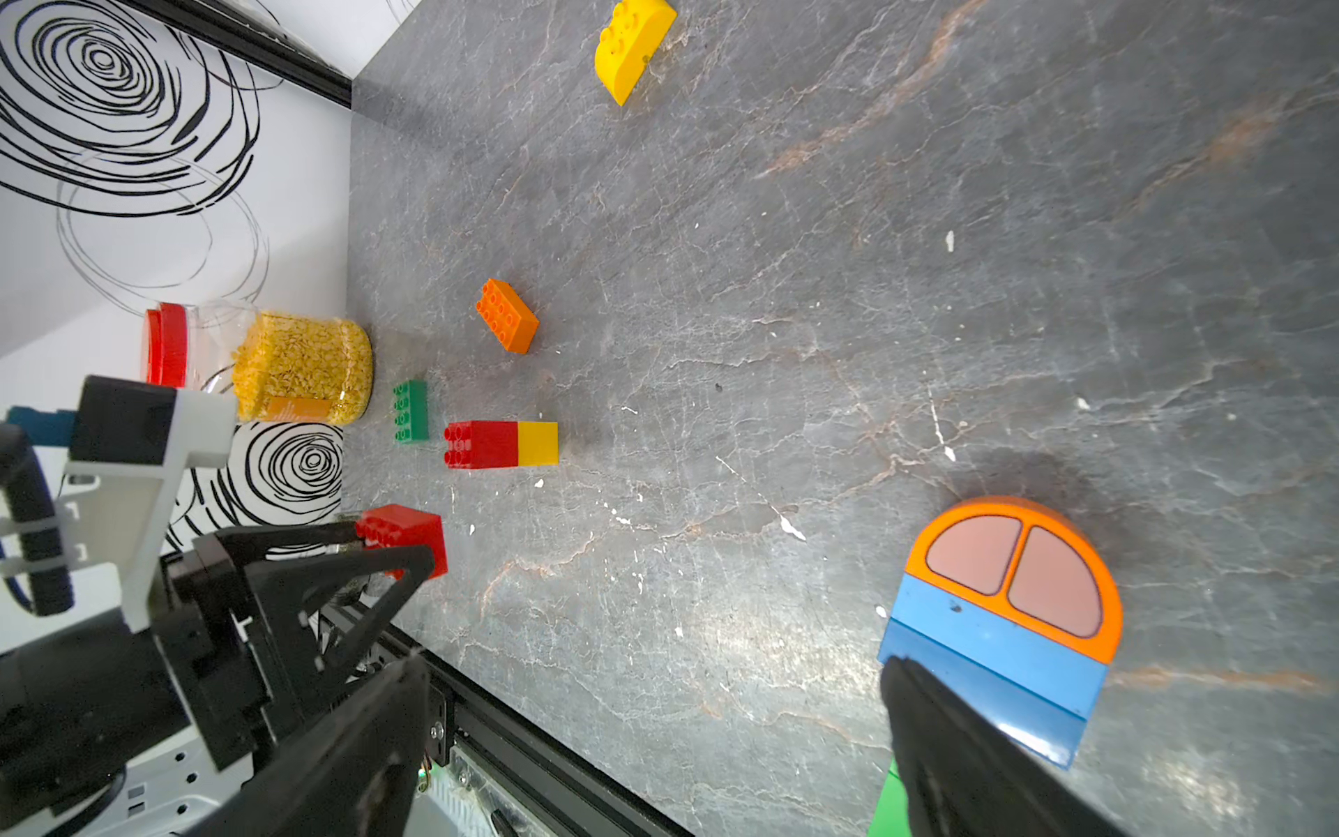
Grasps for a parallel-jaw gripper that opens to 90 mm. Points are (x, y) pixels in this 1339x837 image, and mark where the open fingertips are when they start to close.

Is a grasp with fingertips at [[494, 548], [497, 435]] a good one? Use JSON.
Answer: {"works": false, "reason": "finger_hits_object"}

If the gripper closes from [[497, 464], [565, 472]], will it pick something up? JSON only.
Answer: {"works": false, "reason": "finger_hits_object"}

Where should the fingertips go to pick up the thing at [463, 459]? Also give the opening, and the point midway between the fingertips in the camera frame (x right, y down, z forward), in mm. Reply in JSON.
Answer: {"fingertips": [[479, 412], [515, 481]], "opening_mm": 66, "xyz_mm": [-118, 19, 347]}

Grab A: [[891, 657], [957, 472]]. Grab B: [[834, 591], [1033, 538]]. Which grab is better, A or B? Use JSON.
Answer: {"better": "A", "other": "finger_hits_object"}

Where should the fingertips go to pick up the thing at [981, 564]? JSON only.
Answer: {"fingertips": [[890, 547], [1145, 658]]}

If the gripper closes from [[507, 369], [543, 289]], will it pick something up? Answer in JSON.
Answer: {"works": true}

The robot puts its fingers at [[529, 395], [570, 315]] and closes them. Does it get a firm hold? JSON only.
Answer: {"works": false, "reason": "misses"}

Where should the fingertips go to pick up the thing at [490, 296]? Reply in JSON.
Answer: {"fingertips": [[497, 347], [529, 280]]}

